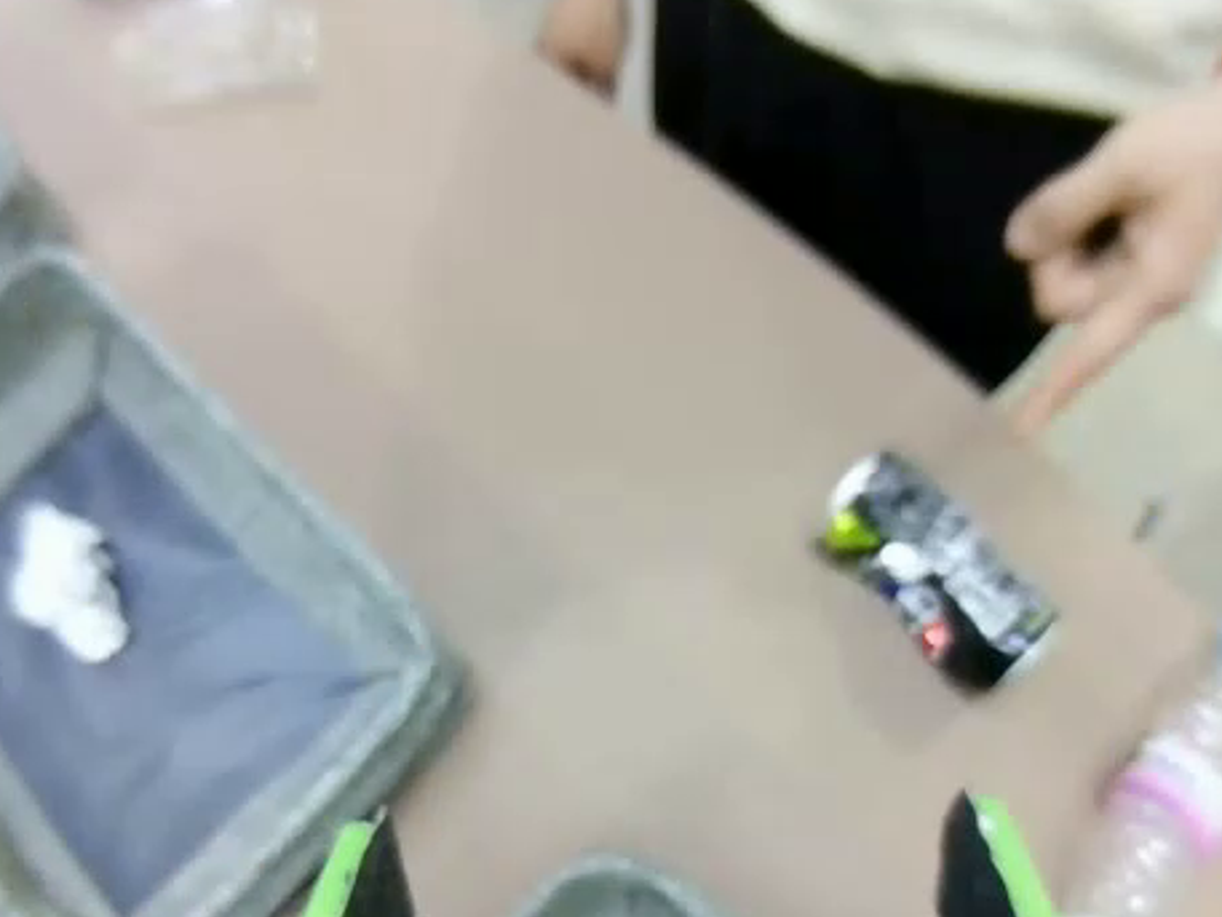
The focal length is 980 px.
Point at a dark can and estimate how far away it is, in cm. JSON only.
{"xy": [942, 589], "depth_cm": 39.8}
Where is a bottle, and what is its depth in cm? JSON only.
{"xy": [1164, 795], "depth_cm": 36.5}
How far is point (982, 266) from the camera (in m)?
0.56
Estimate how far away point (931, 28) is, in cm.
41.3
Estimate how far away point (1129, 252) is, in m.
0.35
